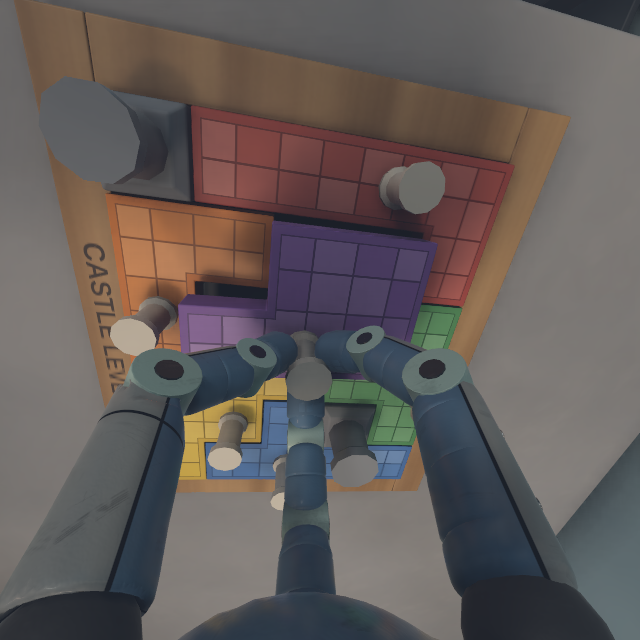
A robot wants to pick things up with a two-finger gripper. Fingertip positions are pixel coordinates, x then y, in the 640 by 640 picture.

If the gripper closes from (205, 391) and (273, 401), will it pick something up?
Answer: No

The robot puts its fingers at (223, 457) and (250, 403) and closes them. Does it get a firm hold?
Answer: Yes

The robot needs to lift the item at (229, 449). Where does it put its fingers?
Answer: [[199, 425], [263, 434]]

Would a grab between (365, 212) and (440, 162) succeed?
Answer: Yes

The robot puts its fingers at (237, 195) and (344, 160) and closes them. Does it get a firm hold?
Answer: No

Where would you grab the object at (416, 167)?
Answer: [[397, 234], [407, 137]]

